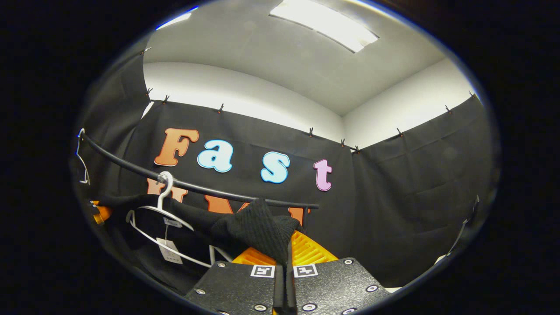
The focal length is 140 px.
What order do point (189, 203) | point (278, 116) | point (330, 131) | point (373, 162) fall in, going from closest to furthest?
point (189, 203)
point (373, 162)
point (278, 116)
point (330, 131)

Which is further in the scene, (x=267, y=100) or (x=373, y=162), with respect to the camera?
(x=267, y=100)

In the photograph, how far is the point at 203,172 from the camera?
2.629 ft

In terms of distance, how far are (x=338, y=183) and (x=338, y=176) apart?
7.6cm

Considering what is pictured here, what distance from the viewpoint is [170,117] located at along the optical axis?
0.82 metres

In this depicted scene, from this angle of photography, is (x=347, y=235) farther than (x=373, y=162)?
No

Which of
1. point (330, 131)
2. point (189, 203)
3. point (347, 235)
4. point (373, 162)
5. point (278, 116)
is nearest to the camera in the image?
point (189, 203)

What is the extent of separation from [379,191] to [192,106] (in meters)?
1.79

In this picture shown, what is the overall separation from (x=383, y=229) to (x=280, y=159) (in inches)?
41.28

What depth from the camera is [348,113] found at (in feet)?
7.66

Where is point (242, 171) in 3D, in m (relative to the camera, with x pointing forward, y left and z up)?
(0.893, 0.256, -0.081)

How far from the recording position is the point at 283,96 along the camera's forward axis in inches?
78.18

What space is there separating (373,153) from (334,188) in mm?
577

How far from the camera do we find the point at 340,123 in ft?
8.00

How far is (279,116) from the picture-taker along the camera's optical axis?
5.995 feet

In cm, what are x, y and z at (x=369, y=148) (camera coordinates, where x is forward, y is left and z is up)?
(120.1, -88.6, 13.5)

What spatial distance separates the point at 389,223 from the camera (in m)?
0.73

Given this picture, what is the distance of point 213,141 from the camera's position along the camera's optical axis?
88.9cm

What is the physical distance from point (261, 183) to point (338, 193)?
25.01 inches

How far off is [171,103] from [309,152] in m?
1.36

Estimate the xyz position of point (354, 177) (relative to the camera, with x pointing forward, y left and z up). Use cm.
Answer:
(119.7, -70.0, -18.4)

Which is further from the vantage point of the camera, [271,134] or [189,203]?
[271,134]

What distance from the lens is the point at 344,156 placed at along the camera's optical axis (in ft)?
4.09
